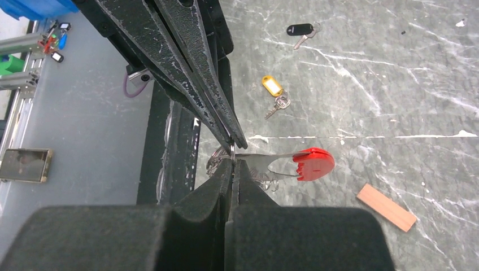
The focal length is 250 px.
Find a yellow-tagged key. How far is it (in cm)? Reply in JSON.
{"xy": [273, 87], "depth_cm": 44.3}
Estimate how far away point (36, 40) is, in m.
0.672
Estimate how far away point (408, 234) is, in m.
0.336
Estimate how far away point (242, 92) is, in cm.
46.6
